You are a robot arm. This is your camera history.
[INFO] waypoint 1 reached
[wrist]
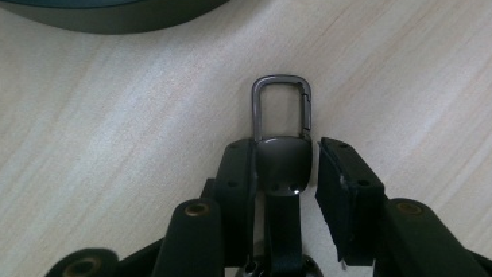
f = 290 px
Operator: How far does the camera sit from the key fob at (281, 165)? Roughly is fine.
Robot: 89 mm
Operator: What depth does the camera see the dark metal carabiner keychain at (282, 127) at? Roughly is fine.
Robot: 110 mm
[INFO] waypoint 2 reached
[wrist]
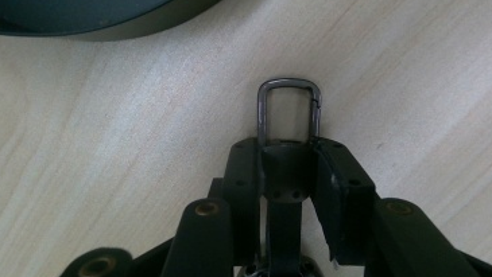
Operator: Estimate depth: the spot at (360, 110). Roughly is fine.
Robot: 102 mm
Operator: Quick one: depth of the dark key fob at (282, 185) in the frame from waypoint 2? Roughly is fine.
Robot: 87 mm
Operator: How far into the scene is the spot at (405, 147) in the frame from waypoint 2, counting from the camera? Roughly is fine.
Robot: 106 mm
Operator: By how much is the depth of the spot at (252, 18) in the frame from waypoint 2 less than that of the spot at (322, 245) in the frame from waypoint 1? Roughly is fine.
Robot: 22 mm
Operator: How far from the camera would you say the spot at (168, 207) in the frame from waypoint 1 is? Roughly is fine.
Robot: 111 mm
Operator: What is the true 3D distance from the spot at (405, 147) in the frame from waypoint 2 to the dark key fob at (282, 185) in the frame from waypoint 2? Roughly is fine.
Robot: 53 mm
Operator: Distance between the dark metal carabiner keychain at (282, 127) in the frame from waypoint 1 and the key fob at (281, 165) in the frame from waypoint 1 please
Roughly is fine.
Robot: 24 mm
